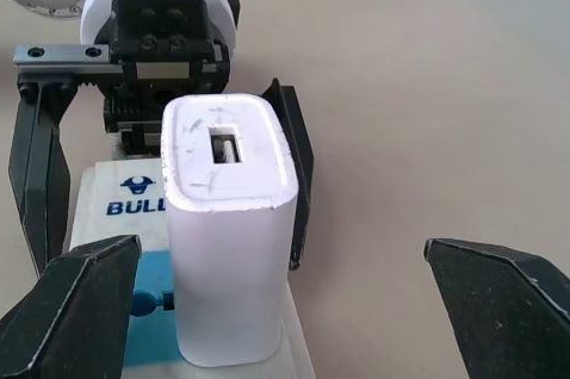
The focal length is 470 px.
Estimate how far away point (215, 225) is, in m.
0.088
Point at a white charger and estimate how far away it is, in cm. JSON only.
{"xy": [228, 241], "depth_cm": 9.0}
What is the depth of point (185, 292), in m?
0.094
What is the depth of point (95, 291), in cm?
7.5
